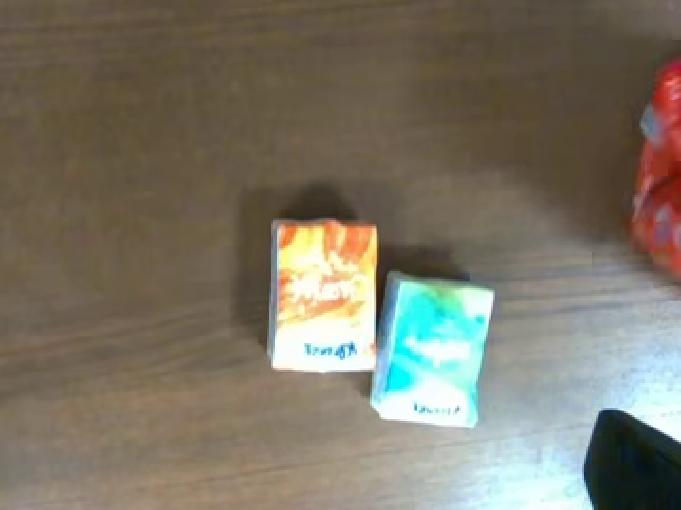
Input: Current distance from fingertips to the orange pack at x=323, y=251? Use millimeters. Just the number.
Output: 214
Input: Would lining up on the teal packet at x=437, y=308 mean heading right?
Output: yes
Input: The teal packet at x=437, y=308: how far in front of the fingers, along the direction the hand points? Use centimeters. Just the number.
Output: 19.3
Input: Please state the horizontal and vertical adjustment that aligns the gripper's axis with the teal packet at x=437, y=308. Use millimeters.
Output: right: 74, down: 100
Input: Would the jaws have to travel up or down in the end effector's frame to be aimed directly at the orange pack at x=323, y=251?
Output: down
